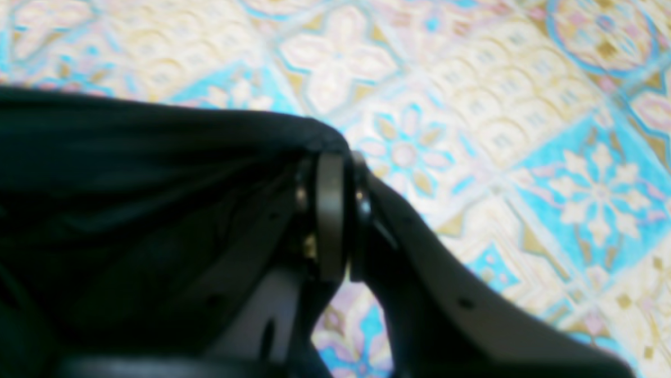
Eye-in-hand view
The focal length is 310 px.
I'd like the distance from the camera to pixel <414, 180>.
~0.202 m.

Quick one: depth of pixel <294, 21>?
~0.237 m.

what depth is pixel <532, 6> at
~0.233 m.

